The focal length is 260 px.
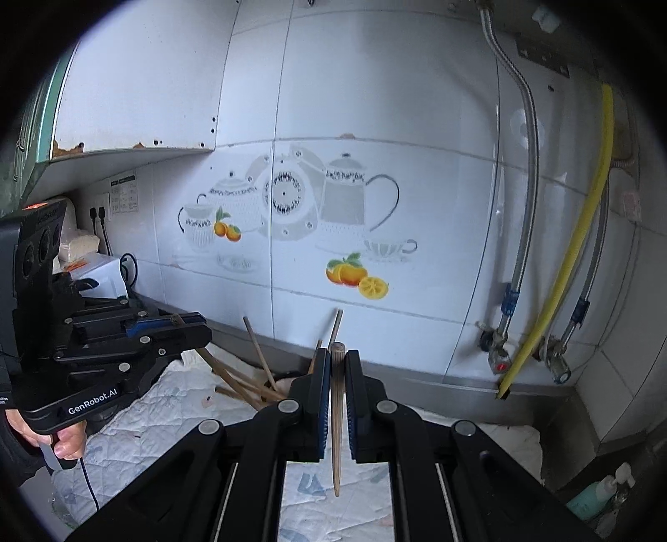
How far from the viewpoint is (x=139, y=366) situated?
105mm

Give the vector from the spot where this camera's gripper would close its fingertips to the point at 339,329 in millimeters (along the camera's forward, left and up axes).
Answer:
(308, -7, -34)

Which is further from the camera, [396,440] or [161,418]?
[161,418]

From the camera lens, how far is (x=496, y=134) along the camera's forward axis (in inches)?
10.05

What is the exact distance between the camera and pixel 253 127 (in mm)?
344

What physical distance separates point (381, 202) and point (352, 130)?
0.113m

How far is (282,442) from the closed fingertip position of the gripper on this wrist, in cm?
6.6

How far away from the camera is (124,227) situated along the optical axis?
0.522 meters

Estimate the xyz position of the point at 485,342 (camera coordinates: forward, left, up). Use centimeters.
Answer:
(35.8, -24.4, -8.8)

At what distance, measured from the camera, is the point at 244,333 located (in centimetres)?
49.0

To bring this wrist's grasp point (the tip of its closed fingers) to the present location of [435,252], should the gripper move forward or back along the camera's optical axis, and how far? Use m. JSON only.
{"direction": "forward", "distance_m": 0.216}

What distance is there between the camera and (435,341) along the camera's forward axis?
1.295 feet

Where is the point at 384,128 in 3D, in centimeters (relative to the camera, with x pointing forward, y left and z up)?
(30.0, -6.8, 22.0)

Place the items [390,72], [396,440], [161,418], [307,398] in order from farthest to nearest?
1. [161,418]
2. [390,72]
3. [307,398]
4. [396,440]

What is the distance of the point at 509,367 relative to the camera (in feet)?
1.203

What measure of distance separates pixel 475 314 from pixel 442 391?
14.6 centimetres

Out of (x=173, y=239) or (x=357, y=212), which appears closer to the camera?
(x=357, y=212)

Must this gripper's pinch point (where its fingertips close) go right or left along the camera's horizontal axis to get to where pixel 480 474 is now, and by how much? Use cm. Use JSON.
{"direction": "right", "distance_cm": 3.6}

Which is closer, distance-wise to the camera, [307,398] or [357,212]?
[307,398]

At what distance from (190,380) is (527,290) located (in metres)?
0.676

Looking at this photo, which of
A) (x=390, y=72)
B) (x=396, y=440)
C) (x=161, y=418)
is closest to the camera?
(x=396, y=440)

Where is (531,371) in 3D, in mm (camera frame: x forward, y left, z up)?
(357, -367, -156)

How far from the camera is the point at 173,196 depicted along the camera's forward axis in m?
0.434

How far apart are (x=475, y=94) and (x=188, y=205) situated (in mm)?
535

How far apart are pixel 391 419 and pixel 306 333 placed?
0.398 meters

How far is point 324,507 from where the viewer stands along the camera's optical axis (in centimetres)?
27.4

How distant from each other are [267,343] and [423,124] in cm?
45.6
